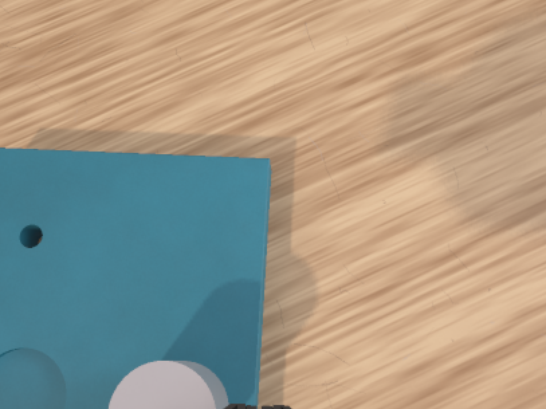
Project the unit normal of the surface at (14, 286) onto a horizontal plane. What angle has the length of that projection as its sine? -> Around 0 deg
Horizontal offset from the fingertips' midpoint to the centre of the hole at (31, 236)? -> Around 4 inches
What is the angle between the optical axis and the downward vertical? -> Around 14 deg
